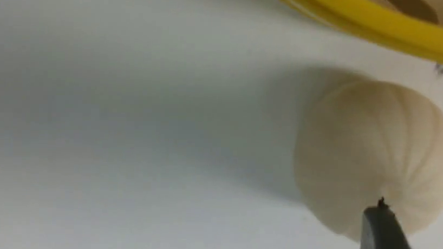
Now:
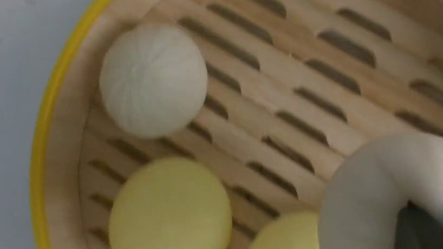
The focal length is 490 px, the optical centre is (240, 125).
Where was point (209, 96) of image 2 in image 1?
out of view
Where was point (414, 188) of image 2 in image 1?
moved
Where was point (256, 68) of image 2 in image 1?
out of view
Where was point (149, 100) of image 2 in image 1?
out of view
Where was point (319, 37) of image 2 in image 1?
out of view
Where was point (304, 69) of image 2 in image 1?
out of view
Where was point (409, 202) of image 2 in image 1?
on the gripper
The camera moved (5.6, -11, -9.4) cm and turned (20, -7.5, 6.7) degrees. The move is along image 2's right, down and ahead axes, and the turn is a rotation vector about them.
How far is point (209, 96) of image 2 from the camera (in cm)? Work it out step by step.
Match in image 1: out of view, so can't triangulate
Depth ≈ 25.3 cm
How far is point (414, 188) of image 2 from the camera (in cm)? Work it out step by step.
Match in image 1: it moved, so can't triangulate
Depth ≈ 10.5 cm
